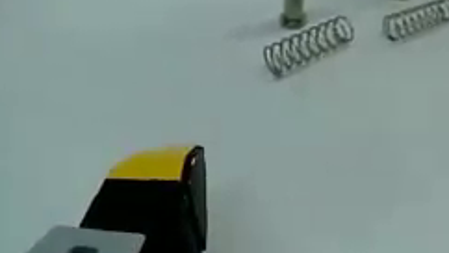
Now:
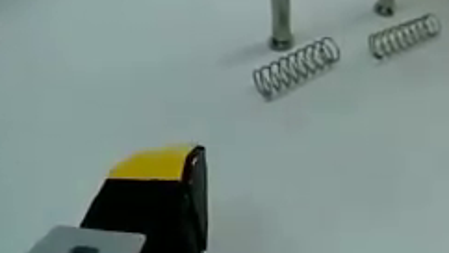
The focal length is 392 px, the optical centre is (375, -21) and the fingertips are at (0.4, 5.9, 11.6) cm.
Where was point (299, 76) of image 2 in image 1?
[310, 55]
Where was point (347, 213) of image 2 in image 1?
[357, 198]
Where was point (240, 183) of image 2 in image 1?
[244, 164]
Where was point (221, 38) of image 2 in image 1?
[230, 15]
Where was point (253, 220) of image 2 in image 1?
[256, 202]
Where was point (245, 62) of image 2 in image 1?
[256, 37]
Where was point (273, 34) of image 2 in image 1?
[285, 11]
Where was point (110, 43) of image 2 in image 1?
[115, 18]
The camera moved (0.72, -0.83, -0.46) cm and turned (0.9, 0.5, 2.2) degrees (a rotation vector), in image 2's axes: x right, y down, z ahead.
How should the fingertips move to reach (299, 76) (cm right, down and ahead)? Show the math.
Match in image 1: (310, 55)
Lens distortion: too large to triangulate
Estimated depth ≈ 21.3 cm
Right of the camera ≈ -4.3 cm
Down from the camera ≈ 5.5 cm
From the fingertips = (right, down, depth) - fingertips = (-4.3, 5.5, 21.3) - (0.4, 5.9, 11.6) = (-4.7, -0.4, 9.7) cm
If I closed now, would that point be between the fingertips? no
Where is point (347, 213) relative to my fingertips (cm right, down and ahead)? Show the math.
Match in image 1: (357, 198)
Lens distortion: too large to triangulate
Estimated depth ≈ 14.1 cm
Right of the camera ≈ -1.2 cm
Down from the camera ≈ 9.6 cm
From the fingertips = (right, down, depth) - fingertips = (-1.2, 9.6, 14.1) - (0.4, 5.9, 11.6) = (-1.6, 3.7, 2.5) cm
If I closed now, would that point be between the fingertips? no
